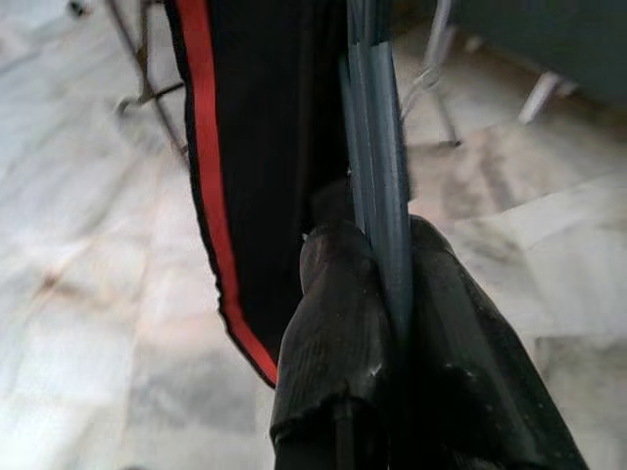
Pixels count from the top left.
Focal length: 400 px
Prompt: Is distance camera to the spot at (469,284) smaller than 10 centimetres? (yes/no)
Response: Yes

